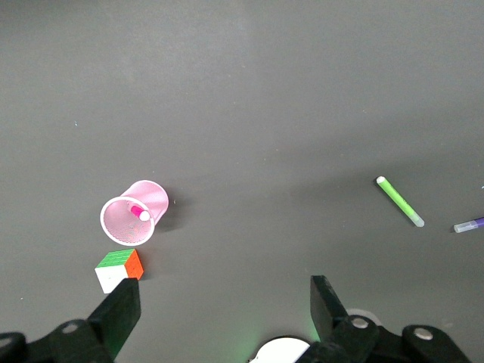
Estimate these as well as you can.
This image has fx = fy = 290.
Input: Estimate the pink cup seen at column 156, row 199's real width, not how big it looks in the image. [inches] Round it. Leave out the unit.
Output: 3
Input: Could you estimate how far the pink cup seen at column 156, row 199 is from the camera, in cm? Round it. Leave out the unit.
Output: 53
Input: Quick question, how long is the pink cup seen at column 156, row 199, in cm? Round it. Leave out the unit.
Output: 13
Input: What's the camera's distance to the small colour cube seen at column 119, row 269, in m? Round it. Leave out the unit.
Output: 0.55
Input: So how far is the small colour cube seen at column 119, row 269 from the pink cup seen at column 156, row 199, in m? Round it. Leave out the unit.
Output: 0.16
